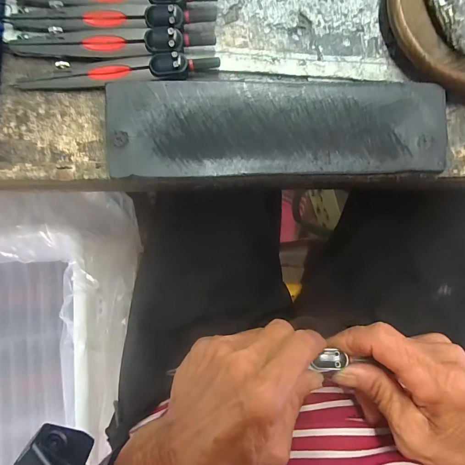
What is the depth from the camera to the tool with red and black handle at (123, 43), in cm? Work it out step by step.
Edge pixels: (7, 50), (216, 39)
True size across the line of sight ≈ 13.0 cm
Apparent size = √((216 - 7)² + (50 - 39)²) = 209 px
Focal length ≈ 330 px
Distance from the camera = focal length × true size / apparent size = 330 × 13.0 / 209 = 20.5 cm
